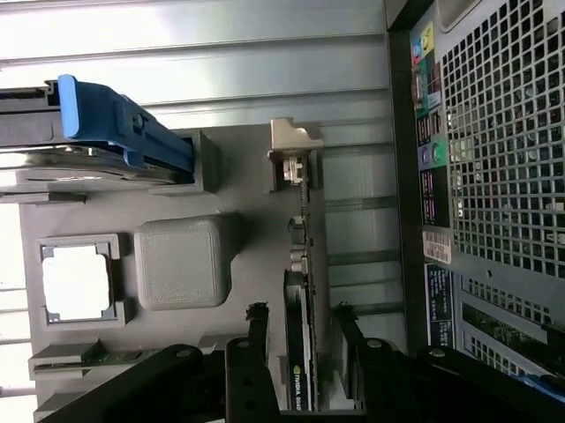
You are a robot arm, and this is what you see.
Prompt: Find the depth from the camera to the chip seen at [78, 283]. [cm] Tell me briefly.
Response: About 23.4 cm from the camera.

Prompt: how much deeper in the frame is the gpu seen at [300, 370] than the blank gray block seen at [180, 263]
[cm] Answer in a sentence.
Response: It's 7.1 cm deeper.

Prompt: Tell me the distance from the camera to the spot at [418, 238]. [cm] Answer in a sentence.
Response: The spot at [418, 238] sits about 24.2 cm away.

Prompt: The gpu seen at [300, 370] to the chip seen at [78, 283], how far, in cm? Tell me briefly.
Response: roughly 16.2 cm

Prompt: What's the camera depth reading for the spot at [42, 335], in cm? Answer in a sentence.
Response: It's roughly 24.9 cm from the lens.

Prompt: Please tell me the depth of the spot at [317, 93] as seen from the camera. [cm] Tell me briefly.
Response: About 25.3 cm.

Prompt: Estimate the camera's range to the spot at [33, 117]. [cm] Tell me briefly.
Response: Roughly 9.7 cm from the viewpoint.

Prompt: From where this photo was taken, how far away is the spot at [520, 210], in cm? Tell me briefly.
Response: 14.4 cm or so.

